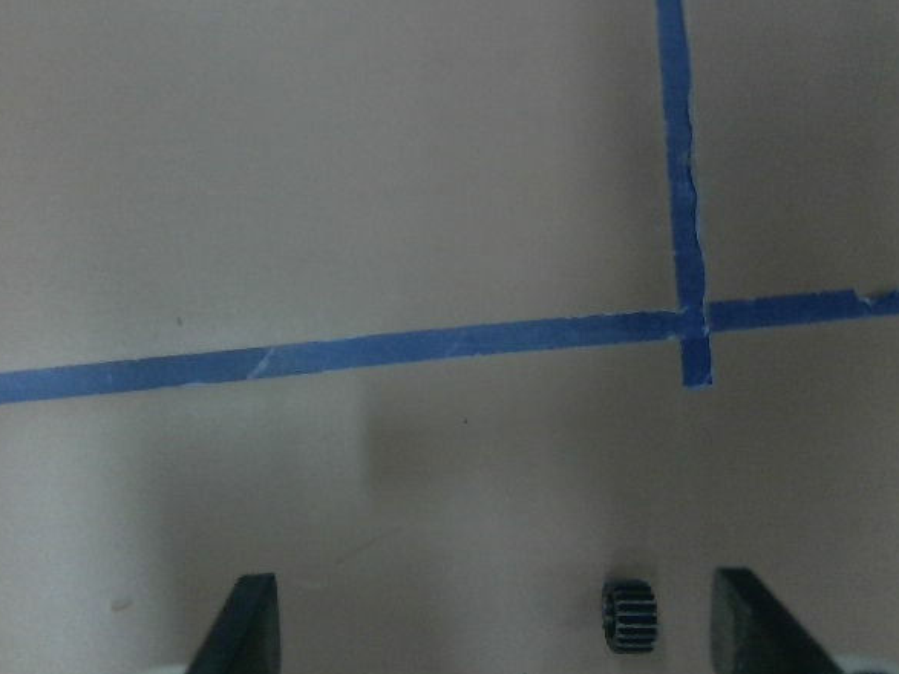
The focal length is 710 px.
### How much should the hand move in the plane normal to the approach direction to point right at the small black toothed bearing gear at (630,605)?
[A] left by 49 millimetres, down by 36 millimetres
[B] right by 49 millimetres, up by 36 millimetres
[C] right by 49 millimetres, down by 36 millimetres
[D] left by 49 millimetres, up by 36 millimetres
[C]

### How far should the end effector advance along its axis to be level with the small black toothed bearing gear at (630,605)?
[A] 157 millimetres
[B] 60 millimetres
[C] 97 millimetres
[B]

